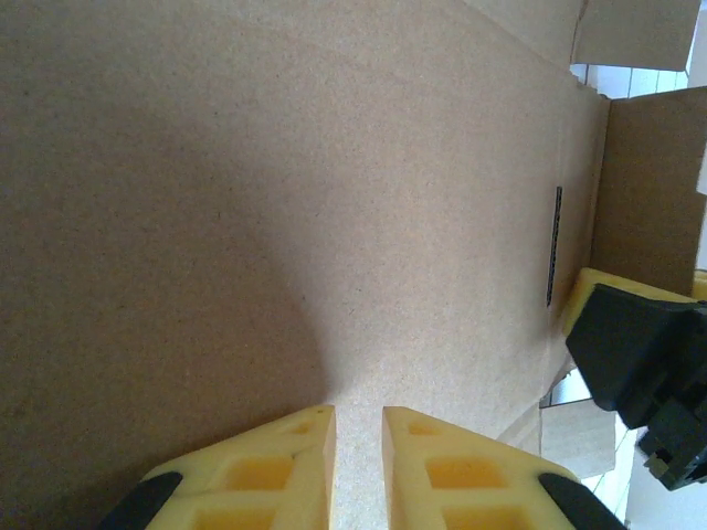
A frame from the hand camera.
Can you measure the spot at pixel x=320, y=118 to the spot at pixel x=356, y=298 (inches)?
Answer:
It comes to 1.6 in.
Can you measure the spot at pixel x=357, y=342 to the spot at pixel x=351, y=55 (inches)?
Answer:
It comes to 2.5 in.
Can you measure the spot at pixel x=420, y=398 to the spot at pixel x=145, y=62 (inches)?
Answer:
It comes to 4.3 in.
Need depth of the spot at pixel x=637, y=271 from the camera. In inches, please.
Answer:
Its depth is about 8.9 in.
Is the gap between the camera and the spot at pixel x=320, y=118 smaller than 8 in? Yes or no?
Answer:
Yes
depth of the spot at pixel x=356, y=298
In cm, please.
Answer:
Somewhere near 10.3 cm.
